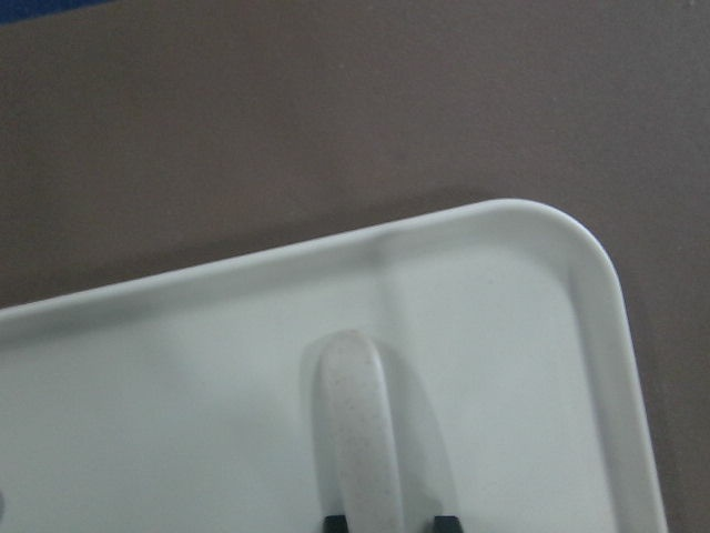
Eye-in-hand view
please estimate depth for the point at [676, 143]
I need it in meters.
0.160 meters

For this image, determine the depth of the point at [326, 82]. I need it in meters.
0.152 meters

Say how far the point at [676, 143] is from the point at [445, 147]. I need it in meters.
0.073 meters

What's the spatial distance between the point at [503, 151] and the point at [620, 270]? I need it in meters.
0.052 meters

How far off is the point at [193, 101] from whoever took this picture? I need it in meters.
0.149 meters

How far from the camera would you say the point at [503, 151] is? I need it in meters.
0.156 meters

